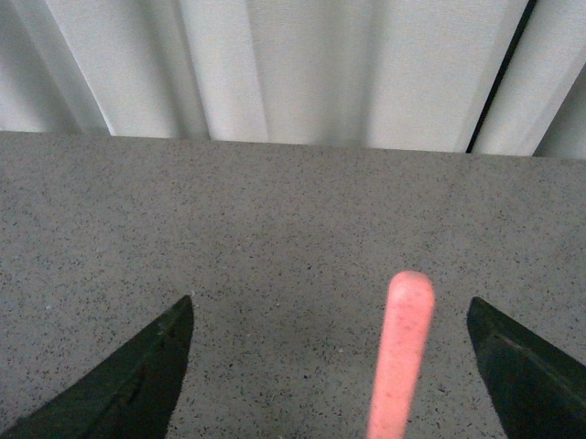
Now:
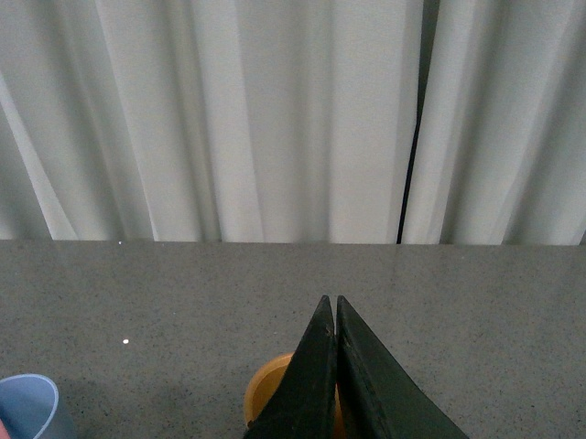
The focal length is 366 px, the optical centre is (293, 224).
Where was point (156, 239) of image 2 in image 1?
[112, 134]
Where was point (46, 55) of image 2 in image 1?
out of view
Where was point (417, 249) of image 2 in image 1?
[501, 159]
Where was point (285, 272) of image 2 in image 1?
[298, 196]
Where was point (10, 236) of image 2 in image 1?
out of view
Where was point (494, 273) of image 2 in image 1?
out of view
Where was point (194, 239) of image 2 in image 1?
[168, 137]
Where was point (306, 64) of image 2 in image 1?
out of view
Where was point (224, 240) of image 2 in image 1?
[212, 138]
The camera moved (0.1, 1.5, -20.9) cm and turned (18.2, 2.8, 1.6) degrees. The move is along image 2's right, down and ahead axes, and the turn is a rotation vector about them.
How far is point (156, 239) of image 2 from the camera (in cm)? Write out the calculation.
In image 1: (112, 134)
Lens distortion: small
Corrected for the turn = (112, 134) rotated by (-18.2, -2.8, -1.6) degrees = (93, 257)
Parallax in x = 93 - 156 = -63 px
Pixels from centre = 93 - 293 = -200 px
Depth = (focal length · move right - pixels from centre · move ahead) / parallax = (366 · 0.1 - (-200) · (-20.9)) / (-63) = (36.6 - 4180) / (-63) = -4143.4 / (-63) = 65.8 cm
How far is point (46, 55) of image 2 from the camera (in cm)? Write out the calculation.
In image 1: out of view, so can't triangulate
Estimated depth ≈ 49.9 cm
